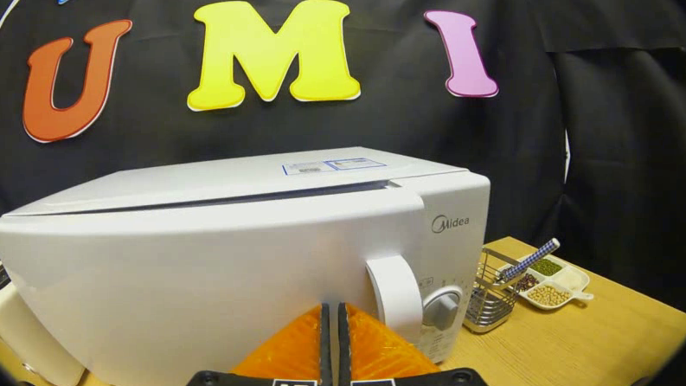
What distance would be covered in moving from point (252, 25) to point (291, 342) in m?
0.591

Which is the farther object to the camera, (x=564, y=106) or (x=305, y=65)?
(x=564, y=106)

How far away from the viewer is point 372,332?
111 mm

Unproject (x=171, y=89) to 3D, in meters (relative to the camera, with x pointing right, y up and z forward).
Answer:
(-0.324, 0.219, 0.414)

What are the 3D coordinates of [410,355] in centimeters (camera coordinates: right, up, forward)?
(2.7, -7.3, 8.9)

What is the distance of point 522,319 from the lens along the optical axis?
29.3 cm

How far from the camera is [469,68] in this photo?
1.870ft

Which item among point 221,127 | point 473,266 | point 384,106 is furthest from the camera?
point 384,106

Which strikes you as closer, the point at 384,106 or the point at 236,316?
the point at 236,316

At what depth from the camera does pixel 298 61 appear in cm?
48.7

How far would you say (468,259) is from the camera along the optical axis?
0.186 meters

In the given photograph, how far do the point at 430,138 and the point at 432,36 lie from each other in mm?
295

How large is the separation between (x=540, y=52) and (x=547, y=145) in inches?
14.22

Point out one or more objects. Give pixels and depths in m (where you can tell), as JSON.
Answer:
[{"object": "round control knob", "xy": [442, 306], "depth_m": 0.184}, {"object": "white toaster", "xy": [17, 331]}, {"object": "microwave door", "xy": [198, 286], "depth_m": 0.123}, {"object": "upright door handle", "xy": [394, 295], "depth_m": 0.130}, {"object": "microwave oven", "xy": [276, 170]}]

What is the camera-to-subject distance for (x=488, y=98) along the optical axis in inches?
23.50

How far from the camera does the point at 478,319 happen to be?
11.26 inches

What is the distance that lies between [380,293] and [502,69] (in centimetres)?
76.4

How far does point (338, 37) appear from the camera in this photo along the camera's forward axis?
500 millimetres
